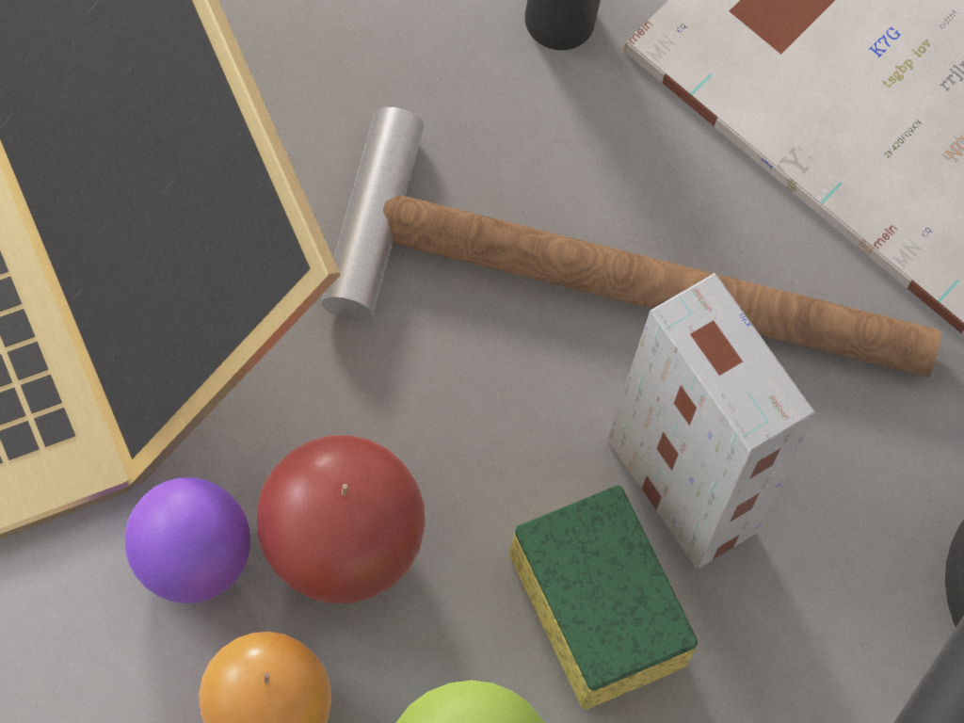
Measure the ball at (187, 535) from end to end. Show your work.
Actual size ~ 5.9 cm
Endpoints: (187, 478), (187, 602)
Apparent size = 602 - 478 = 124 px
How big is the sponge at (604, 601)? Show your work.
Actual size ~ 9.5 cm
Endpoints: (560, 508), (644, 684)
Apparent size = sqrt((644 - 560)**2 + (684 - 508)**2) = 195 px
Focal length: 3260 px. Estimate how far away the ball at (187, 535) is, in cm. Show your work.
Distance = focal length * actual size / apparent size = 3260 * 5.9 / 124 = 155.1 cm
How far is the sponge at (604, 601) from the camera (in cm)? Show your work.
Distance = focal length * actual size / apparent size = 3260 * 9.5 / 195 = 158.8 cm
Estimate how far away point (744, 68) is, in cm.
171.9
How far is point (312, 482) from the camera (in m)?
1.55
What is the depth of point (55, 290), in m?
1.64
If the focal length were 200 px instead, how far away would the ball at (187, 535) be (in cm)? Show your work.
Distance = focal length * actual size / apparent size = 200 * 5.9 / 124 = 9.5 cm
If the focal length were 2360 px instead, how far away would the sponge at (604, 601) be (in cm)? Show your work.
Distance = focal length * actual size / apparent size = 2360 * 9.5 / 195 = 115.0 cm
